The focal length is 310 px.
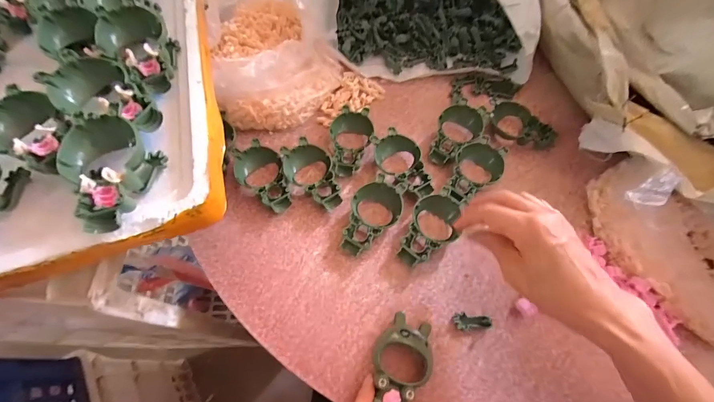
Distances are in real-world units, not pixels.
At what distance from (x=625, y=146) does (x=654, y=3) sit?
28.2cm

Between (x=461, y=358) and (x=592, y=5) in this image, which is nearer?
(x=461, y=358)

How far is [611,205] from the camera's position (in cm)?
38.3

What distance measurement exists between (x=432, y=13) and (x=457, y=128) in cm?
22.2

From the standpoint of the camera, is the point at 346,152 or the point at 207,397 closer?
the point at 346,152

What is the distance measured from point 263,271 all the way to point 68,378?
0.537m

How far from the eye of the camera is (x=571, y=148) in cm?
44.9

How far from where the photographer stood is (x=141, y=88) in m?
0.293

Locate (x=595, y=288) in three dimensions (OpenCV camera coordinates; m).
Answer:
(0.173, 0.064, 0.228)

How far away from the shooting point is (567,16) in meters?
0.443

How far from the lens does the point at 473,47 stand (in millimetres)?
517

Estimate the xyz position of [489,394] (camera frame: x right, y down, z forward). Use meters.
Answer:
(0.130, 0.191, 0.309)

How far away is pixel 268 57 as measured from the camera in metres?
0.424

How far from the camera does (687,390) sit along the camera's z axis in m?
0.211

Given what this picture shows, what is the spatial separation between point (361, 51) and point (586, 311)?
0.454 meters

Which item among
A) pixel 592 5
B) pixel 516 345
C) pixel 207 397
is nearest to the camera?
pixel 516 345

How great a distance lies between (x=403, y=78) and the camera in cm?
50.0

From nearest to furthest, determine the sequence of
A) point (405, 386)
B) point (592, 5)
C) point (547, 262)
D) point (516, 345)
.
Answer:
point (547, 262)
point (405, 386)
point (516, 345)
point (592, 5)

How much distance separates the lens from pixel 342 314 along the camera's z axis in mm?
340

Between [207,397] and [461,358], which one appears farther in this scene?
[207,397]

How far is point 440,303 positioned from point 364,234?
0.377 feet

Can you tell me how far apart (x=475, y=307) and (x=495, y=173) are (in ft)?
0.565

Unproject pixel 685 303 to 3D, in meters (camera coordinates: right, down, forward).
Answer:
(0.340, 0.106, 0.325)
